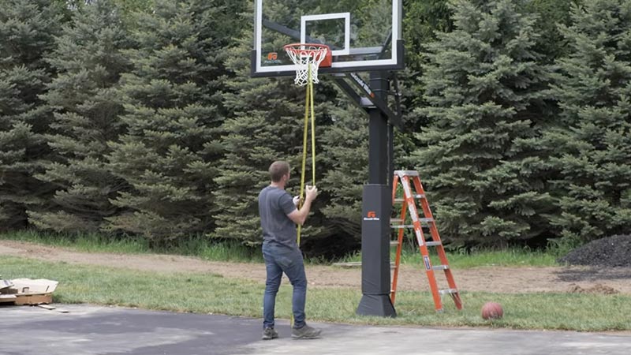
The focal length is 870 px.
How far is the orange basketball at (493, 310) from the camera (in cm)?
1074.2
